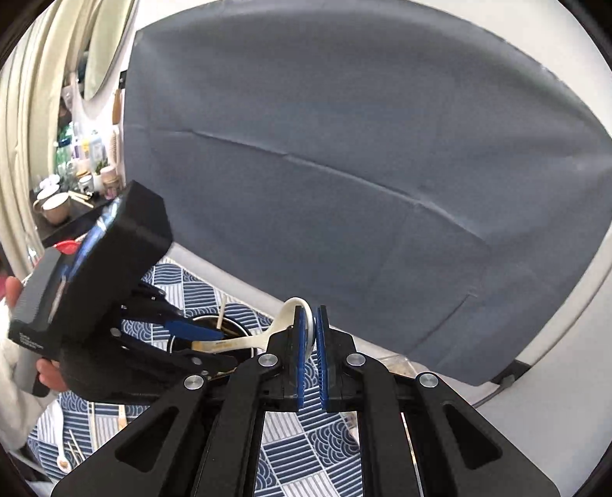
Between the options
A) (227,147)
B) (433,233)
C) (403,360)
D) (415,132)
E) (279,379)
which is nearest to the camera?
(279,379)

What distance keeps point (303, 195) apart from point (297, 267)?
140mm

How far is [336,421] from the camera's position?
0.323 meters

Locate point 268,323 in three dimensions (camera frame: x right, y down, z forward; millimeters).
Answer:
(-77, 153, 466)

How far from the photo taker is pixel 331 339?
0.096m

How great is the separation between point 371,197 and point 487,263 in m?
0.213

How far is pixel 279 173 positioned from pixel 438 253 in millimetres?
278

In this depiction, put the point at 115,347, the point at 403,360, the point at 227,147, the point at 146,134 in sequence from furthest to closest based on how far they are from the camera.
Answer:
the point at 146,134
the point at 403,360
the point at 227,147
the point at 115,347

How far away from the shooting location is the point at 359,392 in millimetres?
67

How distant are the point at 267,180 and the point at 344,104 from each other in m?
0.177

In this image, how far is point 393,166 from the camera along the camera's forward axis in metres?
0.296

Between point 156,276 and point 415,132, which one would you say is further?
point 156,276

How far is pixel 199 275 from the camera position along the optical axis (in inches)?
20.87

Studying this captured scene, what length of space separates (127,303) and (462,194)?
389 millimetres

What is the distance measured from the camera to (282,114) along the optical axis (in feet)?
1.052

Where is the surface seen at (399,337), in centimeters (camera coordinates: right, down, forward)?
(18.6, 17.5, 42.6)

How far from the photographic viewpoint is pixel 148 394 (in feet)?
0.294

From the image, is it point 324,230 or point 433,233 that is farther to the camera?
point 324,230

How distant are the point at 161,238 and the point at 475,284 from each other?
1.345ft

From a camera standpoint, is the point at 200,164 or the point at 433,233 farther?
the point at 200,164

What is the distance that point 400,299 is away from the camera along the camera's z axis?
38.7 cm

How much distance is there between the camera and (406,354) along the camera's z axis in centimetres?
44.0

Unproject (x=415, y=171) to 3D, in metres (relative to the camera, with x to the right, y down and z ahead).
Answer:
(0.148, -0.104, 0.286)
